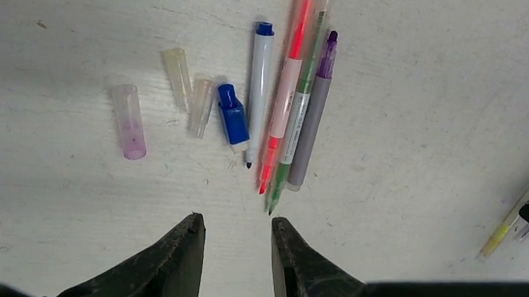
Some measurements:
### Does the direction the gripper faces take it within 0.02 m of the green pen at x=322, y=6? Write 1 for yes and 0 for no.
0

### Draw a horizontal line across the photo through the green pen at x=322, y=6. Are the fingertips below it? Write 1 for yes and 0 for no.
1.

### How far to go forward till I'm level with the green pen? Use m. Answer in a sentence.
To be level with the green pen, the gripper must still advance 0.118 m.

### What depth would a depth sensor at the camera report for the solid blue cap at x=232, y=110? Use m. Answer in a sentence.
The camera sees the solid blue cap at x=232, y=110 at a depth of 0.208 m.

